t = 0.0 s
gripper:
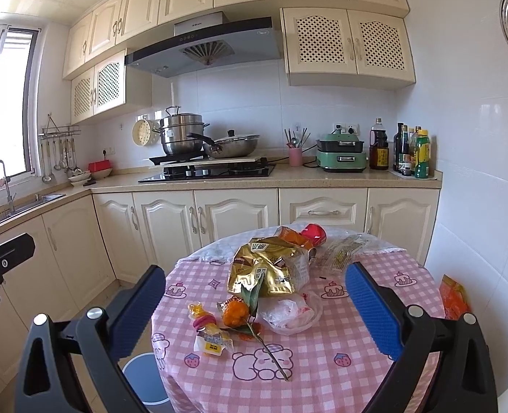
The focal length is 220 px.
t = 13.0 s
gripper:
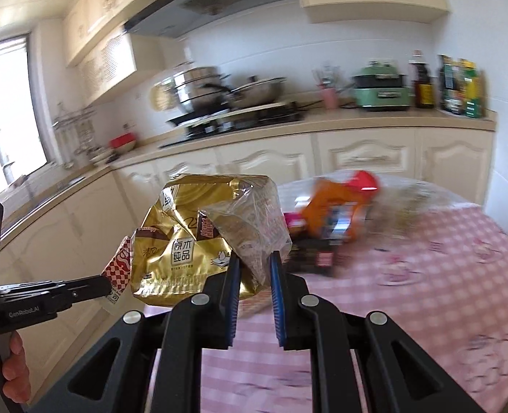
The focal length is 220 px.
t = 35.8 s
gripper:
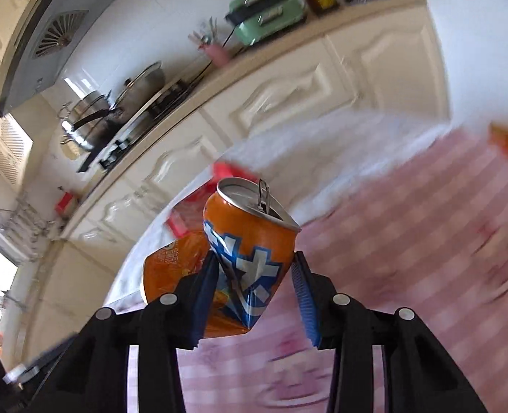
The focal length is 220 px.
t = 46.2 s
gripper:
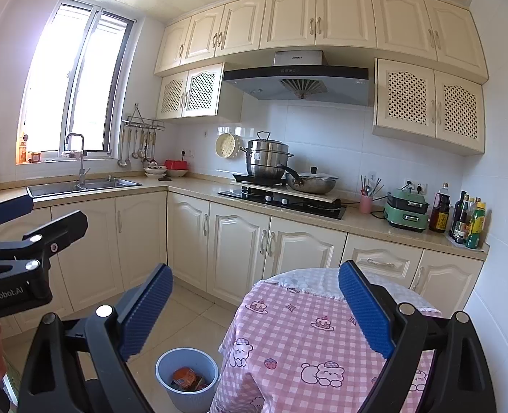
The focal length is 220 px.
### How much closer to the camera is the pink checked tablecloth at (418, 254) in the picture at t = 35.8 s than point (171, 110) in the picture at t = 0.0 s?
1.07 metres

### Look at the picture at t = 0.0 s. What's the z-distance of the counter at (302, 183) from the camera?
0.93 metres

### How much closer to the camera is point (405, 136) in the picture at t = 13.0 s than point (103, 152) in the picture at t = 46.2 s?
0.94 metres

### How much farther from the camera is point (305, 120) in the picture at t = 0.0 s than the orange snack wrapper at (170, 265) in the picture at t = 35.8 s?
1.21 metres

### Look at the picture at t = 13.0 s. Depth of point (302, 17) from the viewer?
0.91 metres

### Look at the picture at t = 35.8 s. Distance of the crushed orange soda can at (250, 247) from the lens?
0.11 metres

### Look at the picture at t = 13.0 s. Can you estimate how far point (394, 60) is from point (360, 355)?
1.38 metres

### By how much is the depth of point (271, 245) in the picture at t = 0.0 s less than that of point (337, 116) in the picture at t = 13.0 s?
0.40 metres

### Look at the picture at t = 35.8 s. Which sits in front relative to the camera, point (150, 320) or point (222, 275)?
Point (150, 320)

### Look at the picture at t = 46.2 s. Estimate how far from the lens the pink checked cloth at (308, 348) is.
0.36 metres

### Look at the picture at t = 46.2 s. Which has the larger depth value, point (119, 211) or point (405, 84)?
Point (119, 211)

